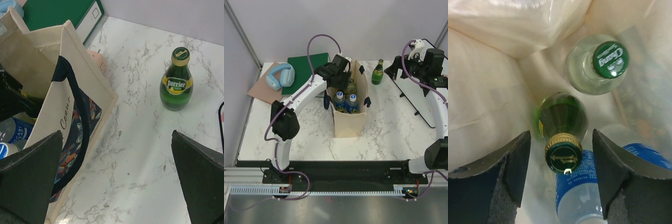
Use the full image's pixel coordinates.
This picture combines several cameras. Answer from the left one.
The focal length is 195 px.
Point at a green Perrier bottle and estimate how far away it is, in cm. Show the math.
Pixel: (176, 80)
Opposite edges: (161, 78), (192, 78)
Apparent size = 192 - 161 = 31 px
Physical size ≈ 5.6 cm
Distance = focal length * physical size / apparent size = 195 * 5.6 / 31 = 35.2 cm
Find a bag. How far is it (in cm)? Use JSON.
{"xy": [45, 65], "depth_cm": 41.6}
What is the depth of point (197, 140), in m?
0.427
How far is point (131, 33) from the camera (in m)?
0.568
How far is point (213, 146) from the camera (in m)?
0.416
